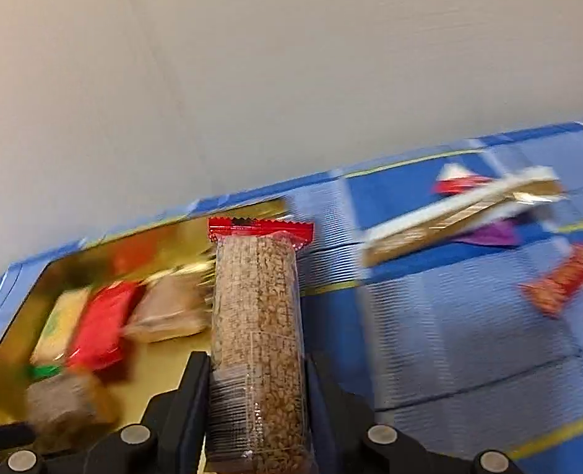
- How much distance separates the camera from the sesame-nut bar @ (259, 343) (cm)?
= 10.7
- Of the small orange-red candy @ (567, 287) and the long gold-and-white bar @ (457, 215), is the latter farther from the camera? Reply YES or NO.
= YES
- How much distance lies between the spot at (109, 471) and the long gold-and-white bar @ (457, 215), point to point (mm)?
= 265
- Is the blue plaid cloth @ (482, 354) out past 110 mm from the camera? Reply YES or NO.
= YES
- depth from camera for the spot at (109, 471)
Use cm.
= 5.8
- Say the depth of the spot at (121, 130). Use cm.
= 41.9
